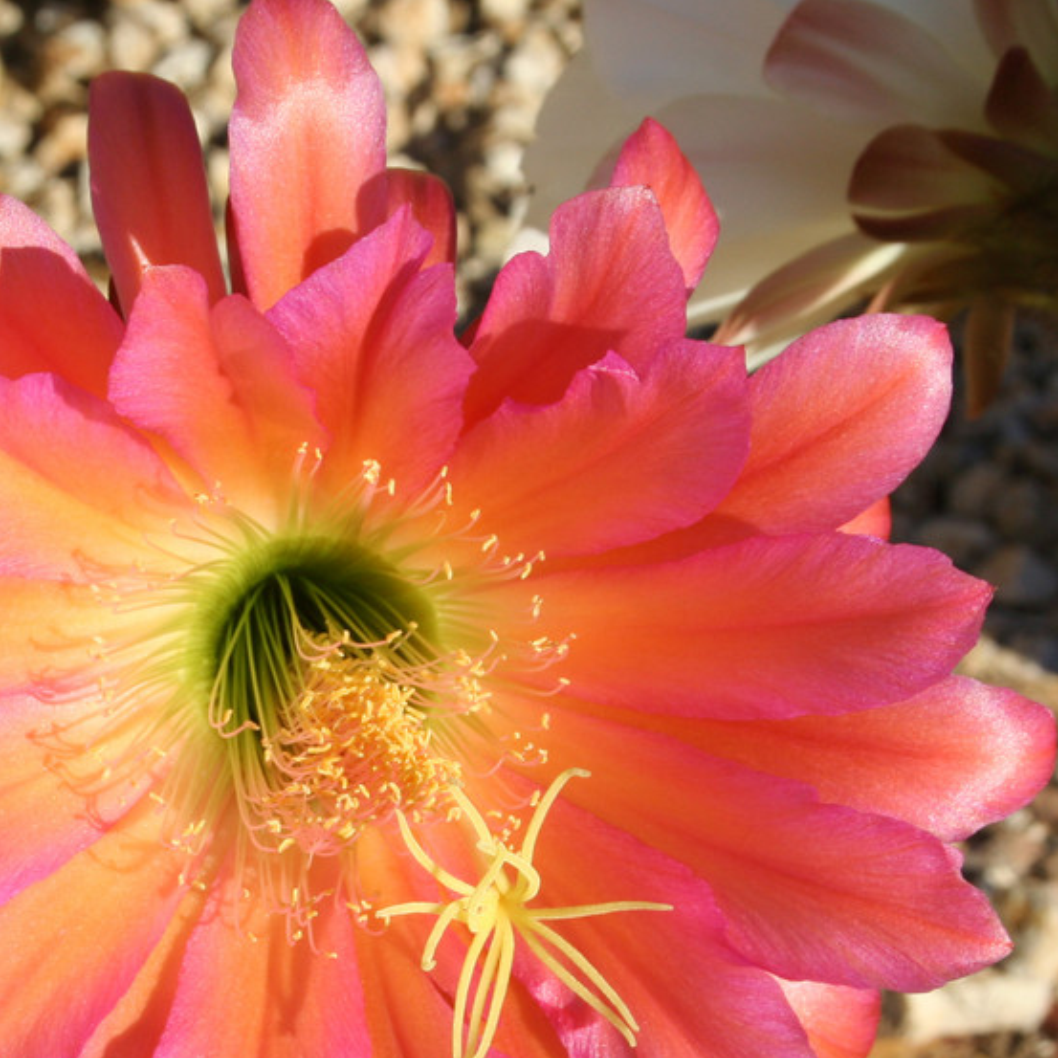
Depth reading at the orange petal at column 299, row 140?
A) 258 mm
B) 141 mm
A
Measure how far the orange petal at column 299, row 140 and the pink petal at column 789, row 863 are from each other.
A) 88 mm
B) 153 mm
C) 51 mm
A
